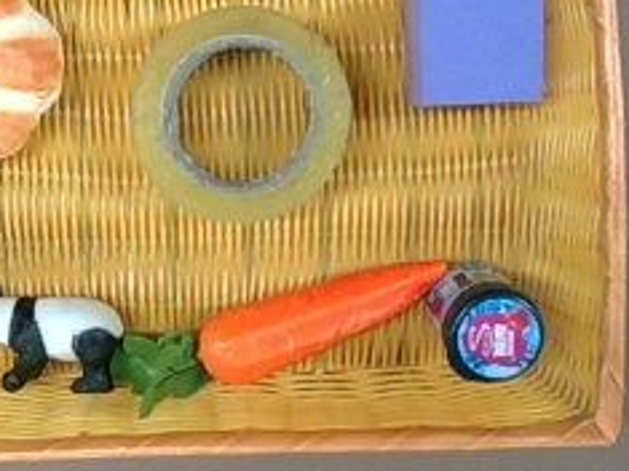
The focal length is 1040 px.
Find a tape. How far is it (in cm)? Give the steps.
Location: (153, 119)
Edges: (132, 115), (351, 115)
Size in the image = 351 - 132 = 219 px
Physical size ≈ 11.3 cm
Depth = focal length × physical size / size in the image = 1040 × 11.3 / 219 = 53.7 cm
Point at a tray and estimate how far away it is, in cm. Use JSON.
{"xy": [207, 442], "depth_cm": 54.7}
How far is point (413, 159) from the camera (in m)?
0.587
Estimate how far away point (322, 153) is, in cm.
54.4
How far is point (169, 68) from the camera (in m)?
0.536
